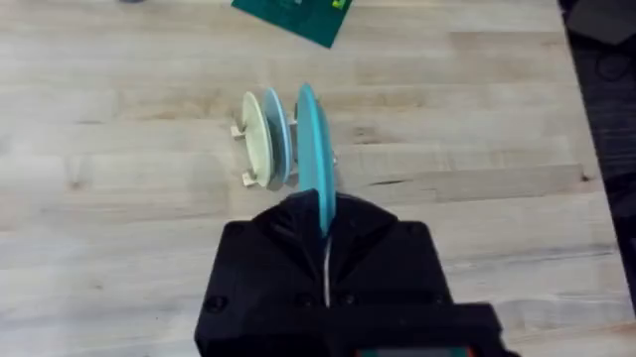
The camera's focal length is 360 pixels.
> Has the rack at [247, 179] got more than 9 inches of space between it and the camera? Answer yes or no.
Yes.
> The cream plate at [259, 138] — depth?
About 41.6 centimeters.
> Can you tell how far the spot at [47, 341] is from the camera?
About 41.6 centimeters.
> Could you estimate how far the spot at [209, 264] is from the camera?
About 45.6 centimeters.
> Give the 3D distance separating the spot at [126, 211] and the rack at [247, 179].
About 15.6 centimeters.
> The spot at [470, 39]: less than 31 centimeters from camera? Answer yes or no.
No.
